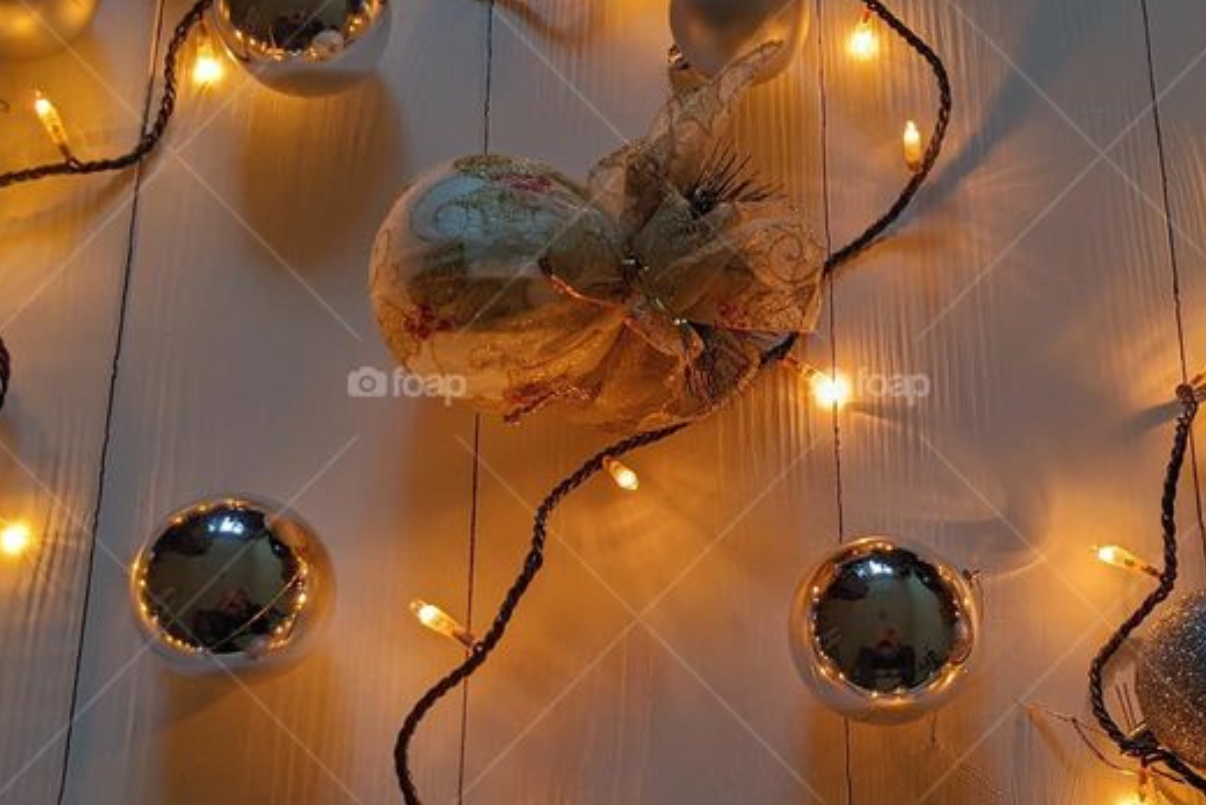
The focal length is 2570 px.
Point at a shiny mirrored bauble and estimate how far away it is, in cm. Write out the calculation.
Position in the image: (230, 583)
Opposite edges: (131, 602), (330, 567)
Apparent size = √((330 - 131)² + (602 - 567)²) = 202 px
True size ≈ 5.8 cm
Depth = focal length × true size / apparent size = 2570 × 5.8 / 202 = 73.8 cm
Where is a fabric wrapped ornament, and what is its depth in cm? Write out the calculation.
Position in the image: (601, 272)
Opposite edges: (379, 314), (815, 235)
Apparent size = √((815 - 379)² + (314 - 235)²) = 443 px
True size ≈ 12.7 cm
Depth = focal length × true size / apparent size = 2570 × 12.7 / 443 = 73.7 cm
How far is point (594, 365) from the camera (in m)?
0.747
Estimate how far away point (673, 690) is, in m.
0.776
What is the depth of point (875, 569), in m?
0.730
